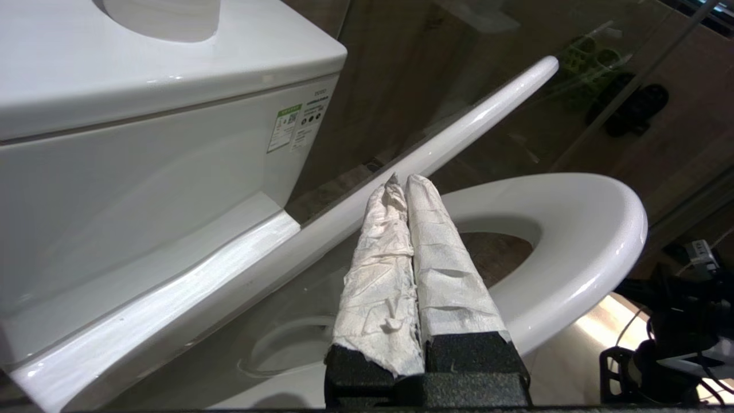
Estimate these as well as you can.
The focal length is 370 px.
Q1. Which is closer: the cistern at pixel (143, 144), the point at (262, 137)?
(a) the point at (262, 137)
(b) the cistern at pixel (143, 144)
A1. (b)

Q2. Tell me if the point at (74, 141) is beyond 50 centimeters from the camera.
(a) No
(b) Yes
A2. (a)

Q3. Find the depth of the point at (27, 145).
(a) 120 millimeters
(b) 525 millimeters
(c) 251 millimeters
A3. (c)

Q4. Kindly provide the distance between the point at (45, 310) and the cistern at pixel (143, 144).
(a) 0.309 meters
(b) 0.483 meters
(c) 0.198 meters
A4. (c)

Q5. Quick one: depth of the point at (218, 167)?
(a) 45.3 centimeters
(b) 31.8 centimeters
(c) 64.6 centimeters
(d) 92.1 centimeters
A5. (a)

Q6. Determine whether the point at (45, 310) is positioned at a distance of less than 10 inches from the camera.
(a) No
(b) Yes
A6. (a)

